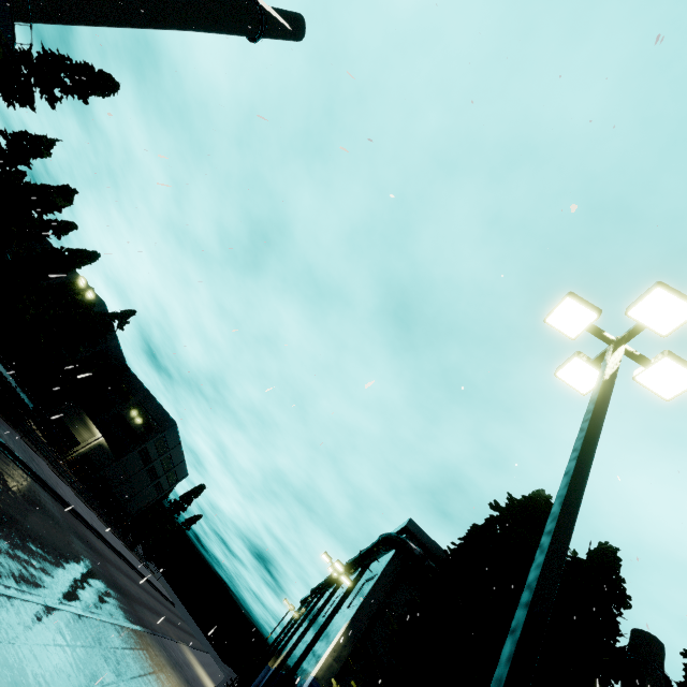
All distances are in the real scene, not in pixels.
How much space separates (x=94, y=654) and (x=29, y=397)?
23.5 m

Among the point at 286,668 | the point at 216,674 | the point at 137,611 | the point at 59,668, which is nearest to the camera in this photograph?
the point at 59,668

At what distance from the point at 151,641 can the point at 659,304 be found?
29567 mm

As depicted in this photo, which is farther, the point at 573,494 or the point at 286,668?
the point at 286,668

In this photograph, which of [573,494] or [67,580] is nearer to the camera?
[573,494]

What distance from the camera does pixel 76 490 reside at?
37.4 m

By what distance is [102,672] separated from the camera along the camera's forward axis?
1024 cm

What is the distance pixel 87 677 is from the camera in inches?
355

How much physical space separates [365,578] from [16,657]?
92.9 ft

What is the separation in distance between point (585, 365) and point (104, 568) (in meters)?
32.5

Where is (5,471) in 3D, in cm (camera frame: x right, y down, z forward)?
(-1657, 630, 1686)

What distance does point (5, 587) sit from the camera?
8.05 meters

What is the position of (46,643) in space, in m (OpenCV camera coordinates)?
(-7.06, 7.14, 8.17)

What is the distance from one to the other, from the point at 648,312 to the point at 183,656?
1625 inches

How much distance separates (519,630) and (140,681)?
17.5 meters

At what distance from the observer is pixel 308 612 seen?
44.8m

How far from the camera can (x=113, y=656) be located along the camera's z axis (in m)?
12.2

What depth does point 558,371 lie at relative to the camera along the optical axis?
711cm

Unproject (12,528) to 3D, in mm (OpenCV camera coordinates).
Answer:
(-11908, 6658, 12352)

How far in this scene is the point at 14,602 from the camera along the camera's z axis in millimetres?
8023

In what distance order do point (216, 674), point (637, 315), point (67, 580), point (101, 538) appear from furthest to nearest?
point (216, 674), point (101, 538), point (67, 580), point (637, 315)

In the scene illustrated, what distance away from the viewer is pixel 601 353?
6.46 metres

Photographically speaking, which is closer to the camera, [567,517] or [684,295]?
[567,517]
